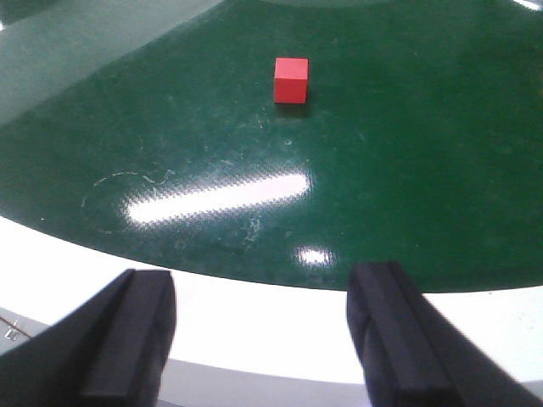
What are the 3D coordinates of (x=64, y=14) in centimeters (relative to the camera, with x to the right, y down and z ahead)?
(-27.7, -24.0, 59.5)

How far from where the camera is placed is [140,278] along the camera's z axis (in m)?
0.10

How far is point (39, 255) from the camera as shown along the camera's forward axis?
31.8 centimetres

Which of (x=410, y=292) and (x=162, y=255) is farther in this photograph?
(x=162, y=255)

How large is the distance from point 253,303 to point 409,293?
203mm

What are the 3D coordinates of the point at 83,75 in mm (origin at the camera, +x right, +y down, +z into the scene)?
(-217, -135, 517)

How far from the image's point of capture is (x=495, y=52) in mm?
512

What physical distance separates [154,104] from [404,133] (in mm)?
276

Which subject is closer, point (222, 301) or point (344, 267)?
point (222, 301)

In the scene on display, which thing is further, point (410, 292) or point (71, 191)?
point (71, 191)

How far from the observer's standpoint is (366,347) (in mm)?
95

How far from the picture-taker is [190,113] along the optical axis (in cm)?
47.0

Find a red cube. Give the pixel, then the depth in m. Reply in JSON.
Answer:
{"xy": [291, 80], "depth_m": 0.452}

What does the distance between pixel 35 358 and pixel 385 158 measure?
1.269 ft

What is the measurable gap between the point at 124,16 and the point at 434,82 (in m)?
0.42

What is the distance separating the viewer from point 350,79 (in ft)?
1.62

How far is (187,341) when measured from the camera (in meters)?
0.28

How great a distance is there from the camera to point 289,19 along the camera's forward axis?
574mm
